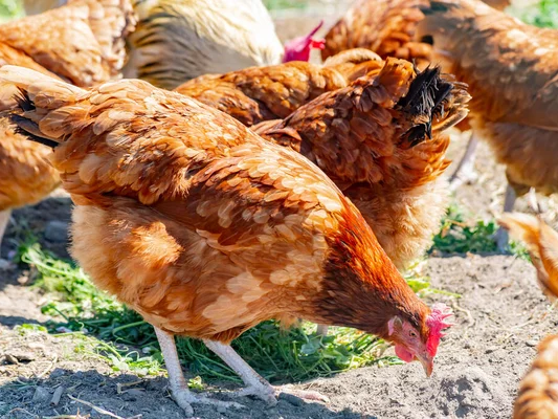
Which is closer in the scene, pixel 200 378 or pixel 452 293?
pixel 200 378

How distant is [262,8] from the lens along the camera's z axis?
640 centimetres

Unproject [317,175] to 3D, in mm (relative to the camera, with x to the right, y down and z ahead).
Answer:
(169, -149, 3394)

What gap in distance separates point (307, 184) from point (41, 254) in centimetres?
261

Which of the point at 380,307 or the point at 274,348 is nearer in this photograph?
the point at 380,307

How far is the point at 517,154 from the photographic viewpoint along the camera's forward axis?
513 centimetres

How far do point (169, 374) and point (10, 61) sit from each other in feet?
7.80

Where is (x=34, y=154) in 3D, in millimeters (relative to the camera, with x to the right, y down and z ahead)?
(-1504, -337, 4753)

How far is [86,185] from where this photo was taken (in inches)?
136

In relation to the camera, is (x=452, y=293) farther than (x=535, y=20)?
No

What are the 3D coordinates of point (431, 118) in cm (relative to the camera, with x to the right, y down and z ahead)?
(74, -44, 378)

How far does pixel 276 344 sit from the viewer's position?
4129 millimetres

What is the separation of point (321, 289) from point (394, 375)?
733 millimetres

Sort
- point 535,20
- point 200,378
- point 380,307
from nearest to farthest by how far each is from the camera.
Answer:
1. point 380,307
2. point 200,378
3. point 535,20

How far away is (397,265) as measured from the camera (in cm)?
409

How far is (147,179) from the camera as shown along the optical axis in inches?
131

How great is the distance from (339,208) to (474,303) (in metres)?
1.61

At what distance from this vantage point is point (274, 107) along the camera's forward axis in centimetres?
458

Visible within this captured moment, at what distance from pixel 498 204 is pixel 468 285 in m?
1.64

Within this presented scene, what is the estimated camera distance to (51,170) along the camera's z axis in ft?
15.8

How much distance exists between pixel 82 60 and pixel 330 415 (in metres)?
2.95

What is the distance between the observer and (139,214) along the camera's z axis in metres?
3.34

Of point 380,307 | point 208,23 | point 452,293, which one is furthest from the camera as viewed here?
point 208,23
